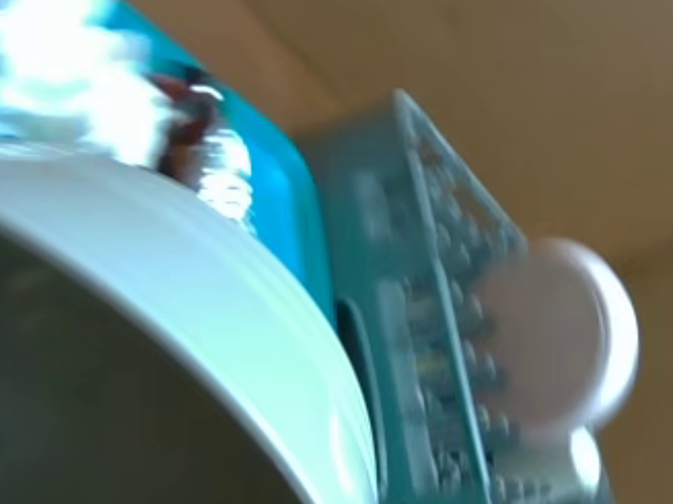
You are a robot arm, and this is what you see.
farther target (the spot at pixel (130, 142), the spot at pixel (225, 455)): spot at pixel (130, 142)
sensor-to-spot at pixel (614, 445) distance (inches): 42.0
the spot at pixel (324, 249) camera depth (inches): 20.9
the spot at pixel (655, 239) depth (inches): 42.3
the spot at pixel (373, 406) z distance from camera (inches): 18.6
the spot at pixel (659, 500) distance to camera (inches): 39.3
